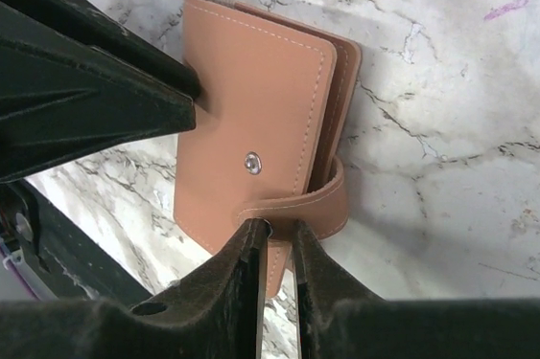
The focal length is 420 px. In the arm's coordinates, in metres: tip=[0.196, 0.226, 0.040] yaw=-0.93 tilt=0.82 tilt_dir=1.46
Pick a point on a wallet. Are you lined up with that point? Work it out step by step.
Wallet: at (258, 168)
Where the gripper would land if lowered vertically: (279, 227)
Offset right in the picture: about -0.015 m
Offset up in the picture: about 0.018 m
Picture right, in the arm's axes = (cos(yaw), sin(yaw)) = (cos(-0.93), sin(-0.93)) = (0.598, -0.802)
Picture up, in the arm's axes = (-sin(yaw), cos(yaw)) = (0.802, 0.598)
Move = offset right * picture right + offset up * picture up = -0.015 * (0.598, -0.802) + 0.018 * (0.802, 0.598) = (0.005, 0.023) m
Target = tip + move = (0.196, 0.226) + (0.005, 0.023) = (0.201, 0.249) m
Distance to move = sqrt(0.005^2 + 0.023^2) = 0.024 m
Lined up (within 0.02 m)? 0.024 >= 0.02, so no
